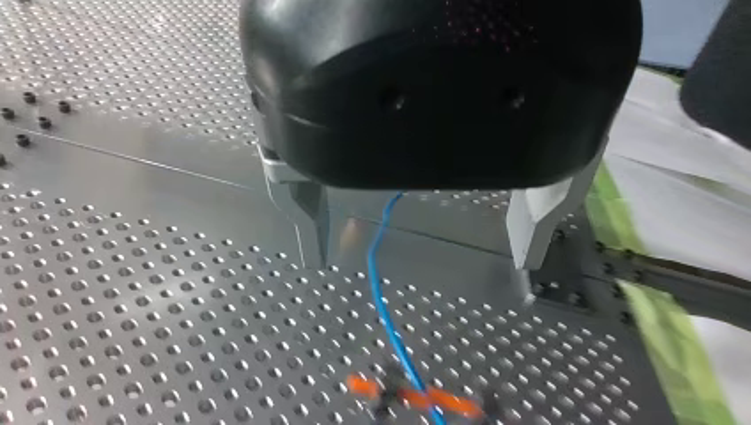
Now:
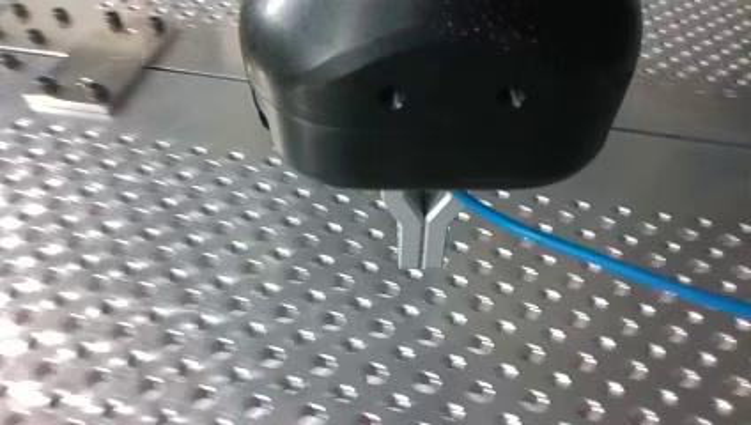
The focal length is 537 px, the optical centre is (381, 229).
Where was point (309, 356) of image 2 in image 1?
out of view
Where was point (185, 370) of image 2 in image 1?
out of view
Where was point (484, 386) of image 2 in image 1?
out of view
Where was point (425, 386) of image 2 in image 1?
out of view
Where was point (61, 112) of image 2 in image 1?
out of view
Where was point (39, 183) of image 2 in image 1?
out of view
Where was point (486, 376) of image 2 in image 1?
out of view
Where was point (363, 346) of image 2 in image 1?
out of view
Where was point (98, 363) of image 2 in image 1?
out of view
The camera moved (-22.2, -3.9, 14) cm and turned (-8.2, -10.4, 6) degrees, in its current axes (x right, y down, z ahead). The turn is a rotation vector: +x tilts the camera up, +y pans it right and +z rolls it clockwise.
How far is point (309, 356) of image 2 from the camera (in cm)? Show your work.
Match in image 1: out of view, so can't triangulate
Depth by eye ≈ 20.9 cm
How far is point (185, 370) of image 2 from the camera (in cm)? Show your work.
Match in image 1: out of view, so can't triangulate
Depth by eye ≈ 20.3 cm
